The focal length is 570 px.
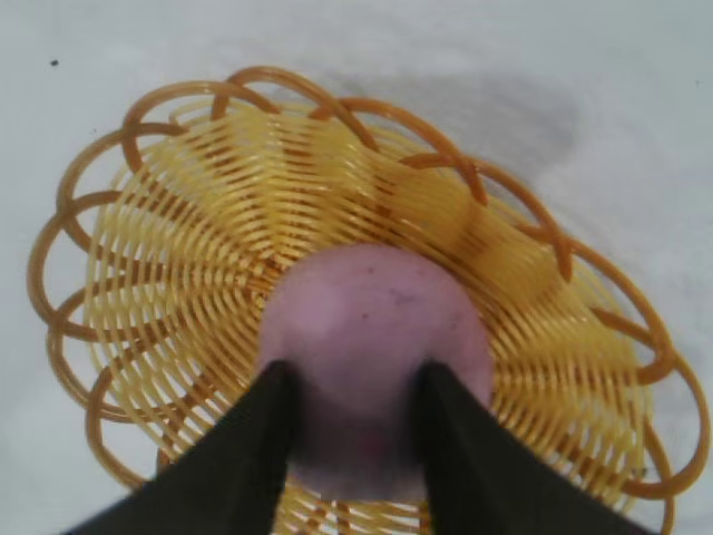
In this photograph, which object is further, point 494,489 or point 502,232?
point 502,232

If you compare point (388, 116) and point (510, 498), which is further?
point (388, 116)

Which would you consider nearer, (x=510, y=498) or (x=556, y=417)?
(x=510, y=498)

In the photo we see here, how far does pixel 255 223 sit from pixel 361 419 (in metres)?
0.082

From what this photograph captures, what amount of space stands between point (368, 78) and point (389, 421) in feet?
0.408

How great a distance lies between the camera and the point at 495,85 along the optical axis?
0.633ft

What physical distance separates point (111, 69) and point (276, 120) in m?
0.080

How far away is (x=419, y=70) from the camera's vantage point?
0.196m

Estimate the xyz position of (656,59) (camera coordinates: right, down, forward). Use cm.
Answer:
(9.5, -6.3, 18.5)

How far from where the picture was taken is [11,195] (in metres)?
0.222

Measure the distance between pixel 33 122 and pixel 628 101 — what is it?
21.3 cm

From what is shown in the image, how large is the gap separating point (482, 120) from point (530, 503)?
5.72 inches

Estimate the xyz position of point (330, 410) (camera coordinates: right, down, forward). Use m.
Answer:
(-0.006, 0.032, 0.119)

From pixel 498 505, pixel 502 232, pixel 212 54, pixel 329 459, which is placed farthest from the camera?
pixel 212 54

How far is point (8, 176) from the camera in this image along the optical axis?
0.727ft

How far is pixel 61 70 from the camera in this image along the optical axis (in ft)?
0.704

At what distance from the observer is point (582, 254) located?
19.3 cm

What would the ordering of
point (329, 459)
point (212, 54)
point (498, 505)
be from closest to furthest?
1. point (498, 505)
2. point (329, 459)
3. point (212, 54)

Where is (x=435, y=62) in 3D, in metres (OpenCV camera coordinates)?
(0.025, -0.065, 0.195)

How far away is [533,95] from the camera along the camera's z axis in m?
0.191

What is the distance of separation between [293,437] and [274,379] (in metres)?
0.019

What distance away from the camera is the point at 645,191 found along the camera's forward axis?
0.620 feet

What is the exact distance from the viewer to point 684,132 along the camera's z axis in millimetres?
186
